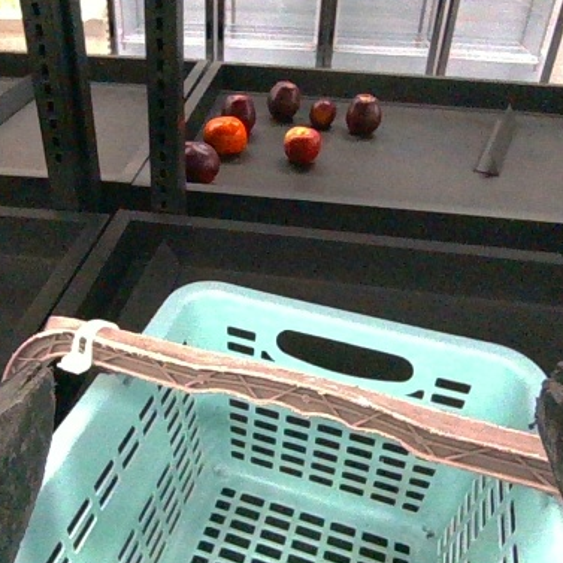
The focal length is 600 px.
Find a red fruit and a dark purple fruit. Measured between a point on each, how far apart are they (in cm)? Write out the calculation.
Red fruit: pixel (302, 141), depth ≈ 123.2 cm
Dark purple fruit: pixel (285, 96), depth ≈ 147.1 cm
Gap across the image ≈ 15.7 cm
Depth gap = 147.1 − 123.2 = 23.9 cm
Straight-line distance = √(gap across the image² + depth gap²) = √(15.7² + 23.9²) = 28.6 cm
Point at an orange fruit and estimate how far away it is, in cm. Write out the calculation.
Location: (226, 133)
Edge pixels: (203, 137), (247, 137)
Span in the image = 247 − 203 = 44 px
Physical span ≈ 9.1 cm
Distance = focal length × physical span ÷ span in the image = 600 × 9.1 ÷ 44 = 124.1 cm
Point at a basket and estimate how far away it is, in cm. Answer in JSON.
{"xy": [178, 496], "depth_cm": 47.9}
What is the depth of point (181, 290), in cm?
48.2
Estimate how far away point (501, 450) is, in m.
0.224
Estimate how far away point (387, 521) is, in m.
0.508
